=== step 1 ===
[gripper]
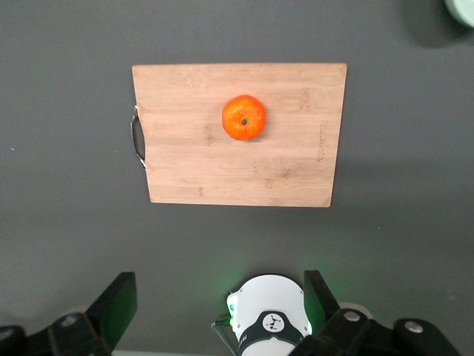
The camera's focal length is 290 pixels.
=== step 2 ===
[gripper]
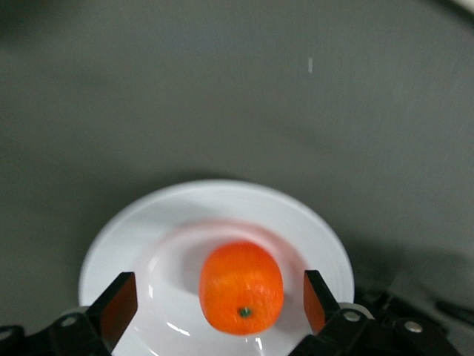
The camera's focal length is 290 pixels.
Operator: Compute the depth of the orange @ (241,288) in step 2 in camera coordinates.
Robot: Somewhere near 7.9 inches.
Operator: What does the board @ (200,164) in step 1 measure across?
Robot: Maybe 12.7 inches.
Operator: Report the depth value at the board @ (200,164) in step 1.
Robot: About 19.7 inches.
